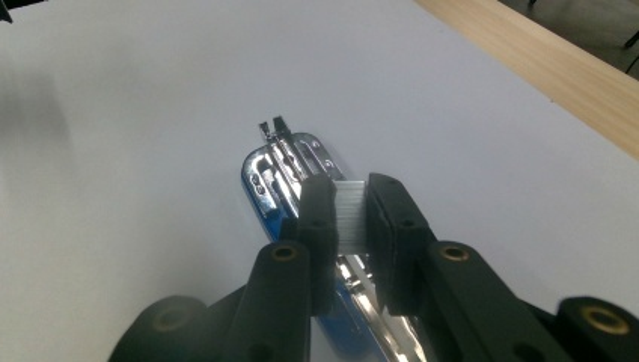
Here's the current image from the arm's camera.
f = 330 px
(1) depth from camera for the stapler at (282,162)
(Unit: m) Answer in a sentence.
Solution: The distance between the lens and the stapler at (282,162) is 0.191m.
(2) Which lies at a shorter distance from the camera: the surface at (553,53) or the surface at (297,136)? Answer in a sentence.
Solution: In this photo, of the surface at (553,53) and the surface at (297,136), the one closer to the camera is the surface at (297,136).
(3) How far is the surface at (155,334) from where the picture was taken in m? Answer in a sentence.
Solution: The surface at (155,334) sits 0.053m from the camera.
